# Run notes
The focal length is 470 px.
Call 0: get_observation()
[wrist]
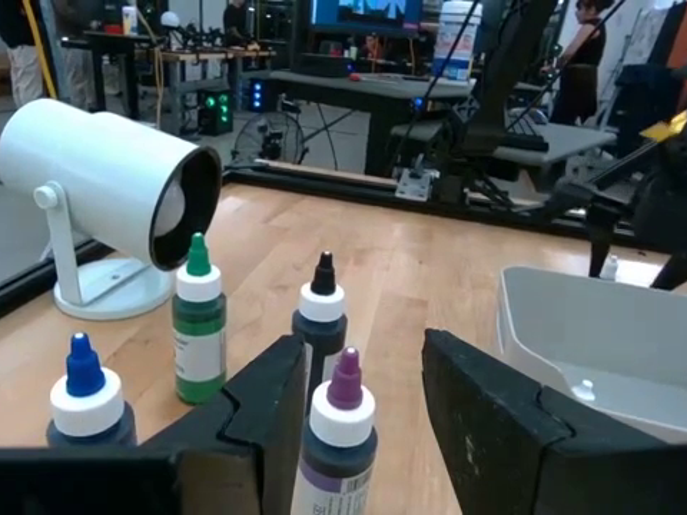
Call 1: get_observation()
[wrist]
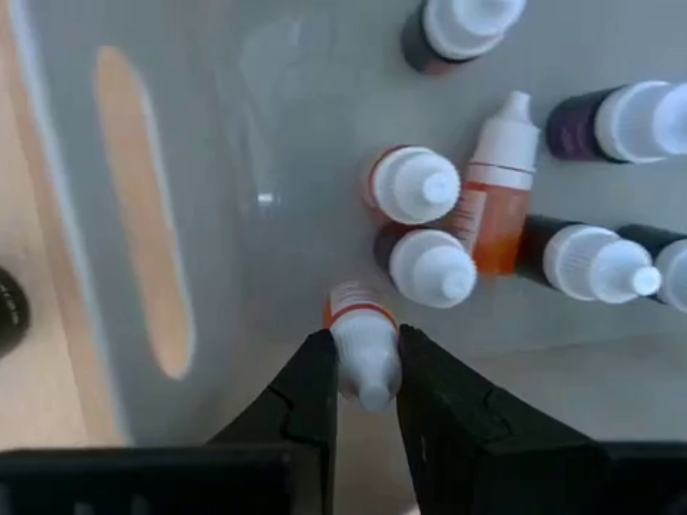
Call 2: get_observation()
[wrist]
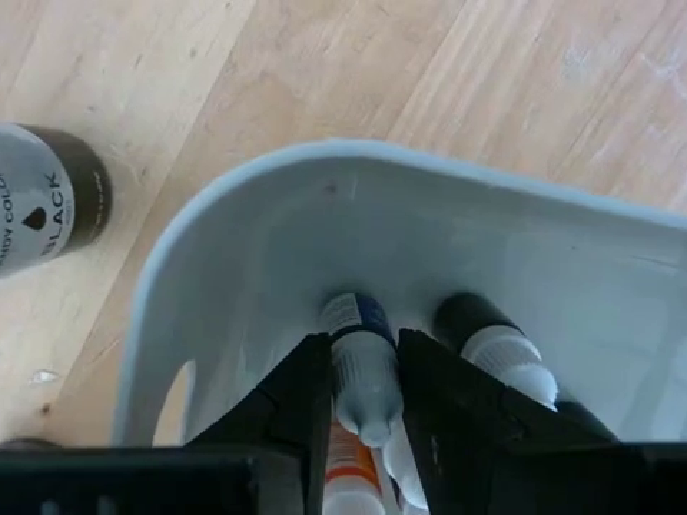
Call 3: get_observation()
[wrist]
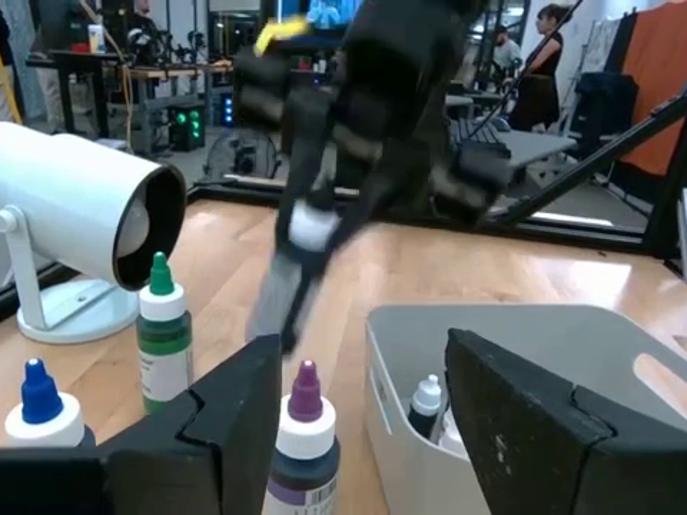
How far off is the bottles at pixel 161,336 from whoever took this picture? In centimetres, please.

27.7

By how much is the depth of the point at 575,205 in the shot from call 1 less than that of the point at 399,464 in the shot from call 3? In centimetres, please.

10.1

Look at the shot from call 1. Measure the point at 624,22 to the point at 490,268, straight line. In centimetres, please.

7.8

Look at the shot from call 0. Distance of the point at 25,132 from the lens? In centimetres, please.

34.1

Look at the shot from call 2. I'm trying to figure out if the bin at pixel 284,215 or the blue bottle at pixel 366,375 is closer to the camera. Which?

blue bottle

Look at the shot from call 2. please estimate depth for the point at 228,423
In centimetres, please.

6.2

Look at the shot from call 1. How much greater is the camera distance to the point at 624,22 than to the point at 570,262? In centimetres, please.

2.0

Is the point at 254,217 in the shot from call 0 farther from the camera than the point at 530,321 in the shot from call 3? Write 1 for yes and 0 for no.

1

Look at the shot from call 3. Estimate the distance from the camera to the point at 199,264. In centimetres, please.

54.4

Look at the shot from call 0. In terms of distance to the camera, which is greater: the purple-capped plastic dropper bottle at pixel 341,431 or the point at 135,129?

point at 135,129

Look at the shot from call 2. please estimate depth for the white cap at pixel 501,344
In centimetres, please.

11.1

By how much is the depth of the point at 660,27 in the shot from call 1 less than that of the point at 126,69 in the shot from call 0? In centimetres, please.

289.9

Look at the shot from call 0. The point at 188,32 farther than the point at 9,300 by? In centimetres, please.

268.3

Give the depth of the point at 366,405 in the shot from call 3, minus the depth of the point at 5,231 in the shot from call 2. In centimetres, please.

24.5

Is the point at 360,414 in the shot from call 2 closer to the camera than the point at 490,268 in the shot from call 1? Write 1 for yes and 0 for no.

1

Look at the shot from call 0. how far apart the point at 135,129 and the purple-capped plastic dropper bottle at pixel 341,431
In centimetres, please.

29.2

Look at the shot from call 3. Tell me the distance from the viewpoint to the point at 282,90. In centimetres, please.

27.8

